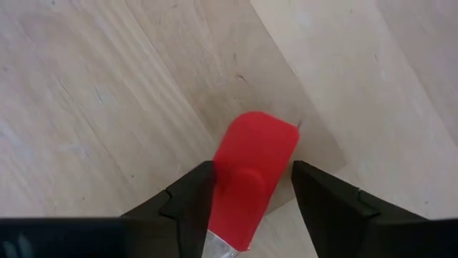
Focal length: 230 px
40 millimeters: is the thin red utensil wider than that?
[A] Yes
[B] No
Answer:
[B] No
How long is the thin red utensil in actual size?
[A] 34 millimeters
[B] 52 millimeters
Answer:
[B] 52 millimeters
